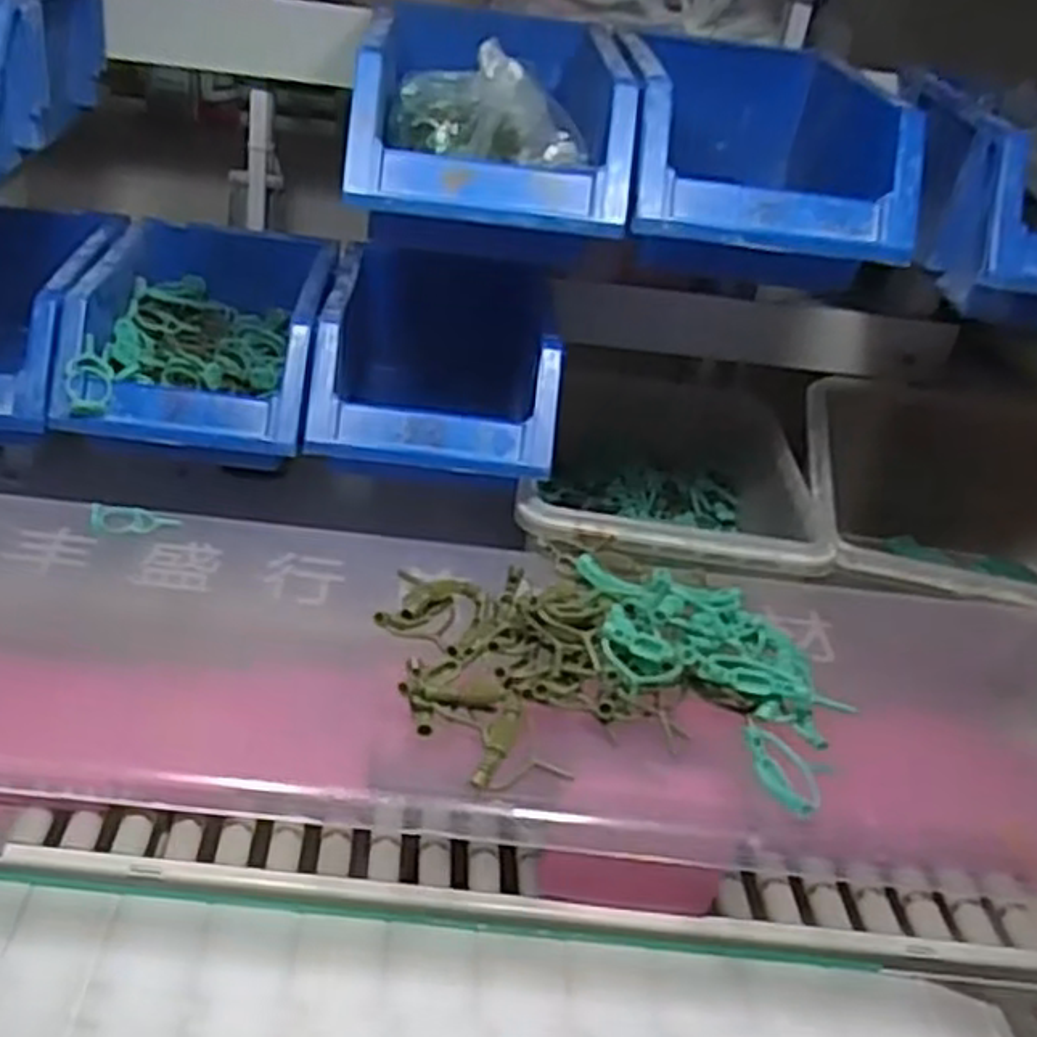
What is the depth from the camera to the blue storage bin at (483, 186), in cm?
49.1
